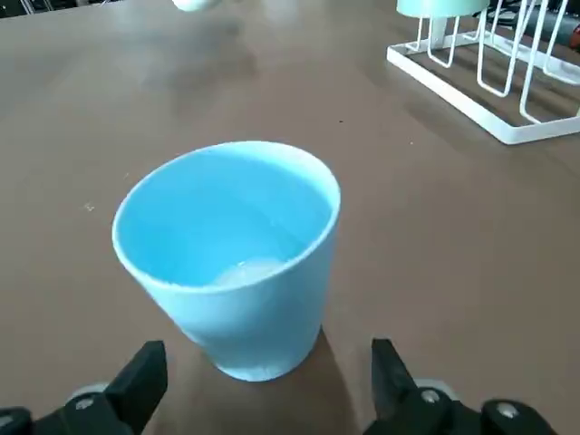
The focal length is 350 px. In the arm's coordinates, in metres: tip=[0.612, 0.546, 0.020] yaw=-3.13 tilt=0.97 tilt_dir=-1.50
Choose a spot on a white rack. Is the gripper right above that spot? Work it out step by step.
White rack: at (560, 70)
Where the gripper would land: (275, 356)
Offset right in the image ≈ 0.276 m
Offset up in the image ≈ 0.275 m
Image right, in the arm's axes = (cos(yaw), sin(yaw)) = (cos(-3.13), sin(-3.13)) = (-1.000, -0.012)
Image up, in the arm's axes = (-sin(yaw), cos(yaw)) = (0.012, -1.000)
Move = offset right * image right + offset up * image up = 0.276 * (-1.000, -0.012) + 0.275 * (0.012, -1.000) = (-0.273, -0.278) m
Target = tip + move = (0.612, 0.546) + (-0.273, -0.278) = (0.339, 0.268) m
Length of the move = sqrt((-0.273)^2 + (-0.278)^2) = 0.390 m
Lined up (within 0.02 m)? 0.390 >= 0.02, so no
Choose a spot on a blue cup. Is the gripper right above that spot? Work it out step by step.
Blue cup: at (224, 233)
Where the gripper would land: (275, 356)
Offset right in the image ≈ -0.020 m
Offset up in the image ≈ 0.038 m
Image right, in the arm's axes = (cos(yaw), sin(yaw)) = (cos(-3.13), sin(-3.13)) = (-1.000, -0.012)
Image up, in the arm's axes = (-sin(yaw), cos(yaw)) = (0.012, -1.000)
Move = offset right * image right + offset up * image up = -0.020 * (-1.000, -0.012) + 0.038 * (0.012, -1.000) = (0.020, -0.038) m
Target = tip + move = (0.612, 0.546) + (0.020, -0.038) = (0.632, 0.508) m
Length of the move = sqrt(0.020^2 + (-0.038)^2) = 0.043 m
Lined up (within 0.02 m)? 0.043 >= 0.02, so no
